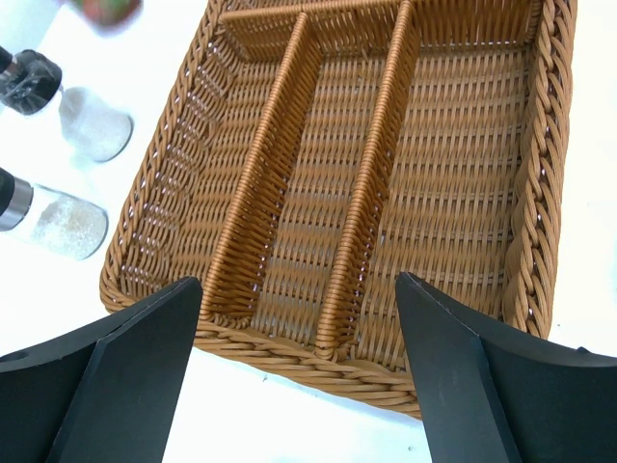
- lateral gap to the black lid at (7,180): left 24.3 centimeters
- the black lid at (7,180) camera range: 30.8 centimeters
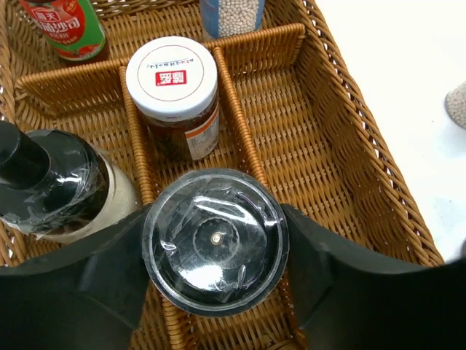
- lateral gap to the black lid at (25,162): left 8.5 centimeters
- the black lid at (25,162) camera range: 12.5 centimeters
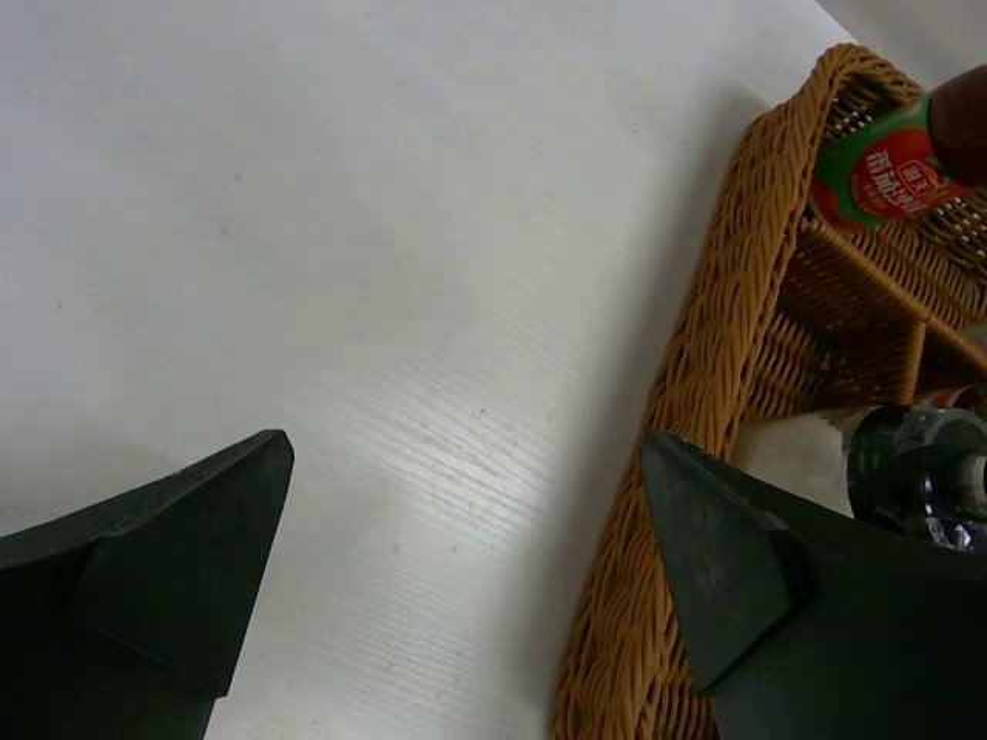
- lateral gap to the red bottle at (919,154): right 21.0 centimeters
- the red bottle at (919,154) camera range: 27.9 centimeters
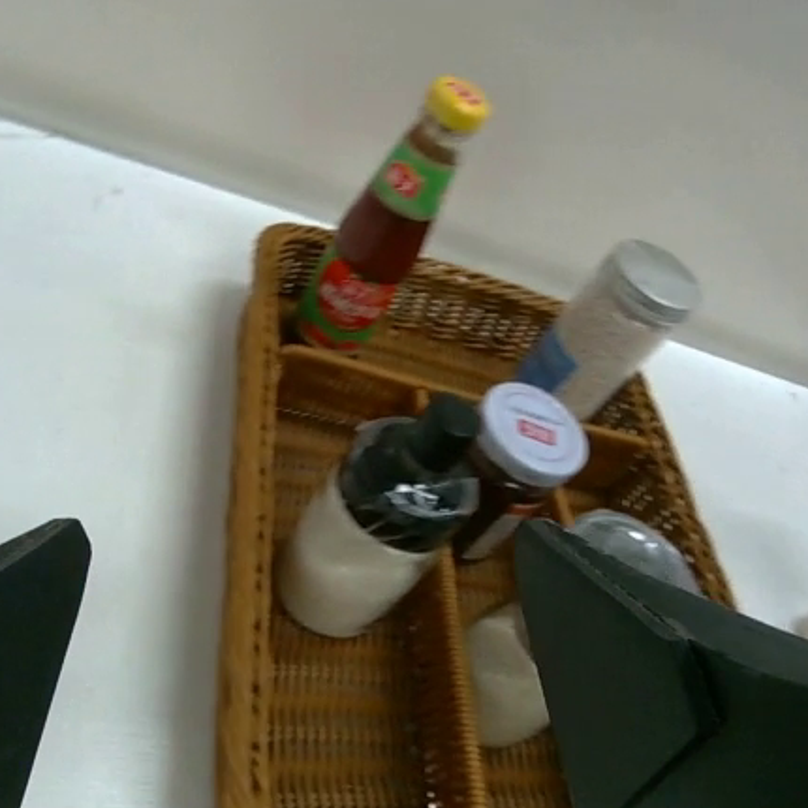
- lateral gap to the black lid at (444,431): right 5.3 centimeters
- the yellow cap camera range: 36.0 centimeters
